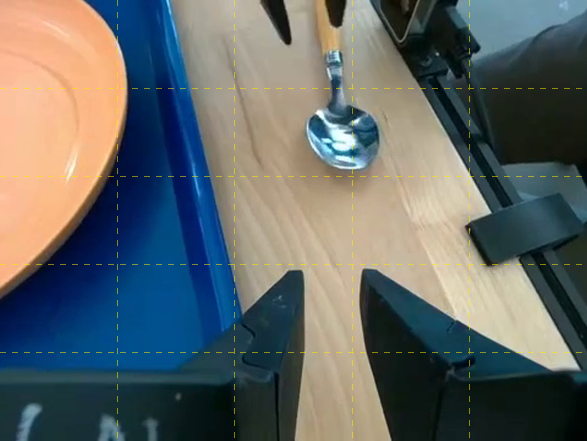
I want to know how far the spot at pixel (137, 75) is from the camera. 282 millimetres
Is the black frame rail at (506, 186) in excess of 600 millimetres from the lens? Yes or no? no
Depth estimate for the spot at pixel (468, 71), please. 250 millimetres
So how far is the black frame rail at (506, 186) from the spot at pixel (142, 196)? 221 millimetres
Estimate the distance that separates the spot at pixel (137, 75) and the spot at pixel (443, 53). 212 millimetres
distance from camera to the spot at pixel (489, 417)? 47 millimetres
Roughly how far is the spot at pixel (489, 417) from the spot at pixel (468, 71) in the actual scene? 250 millimetres
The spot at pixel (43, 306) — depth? 208 millimetres
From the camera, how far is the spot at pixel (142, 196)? 238 millimetres
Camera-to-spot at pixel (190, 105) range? 244 millimetres
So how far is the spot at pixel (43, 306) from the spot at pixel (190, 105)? 140 millimetres
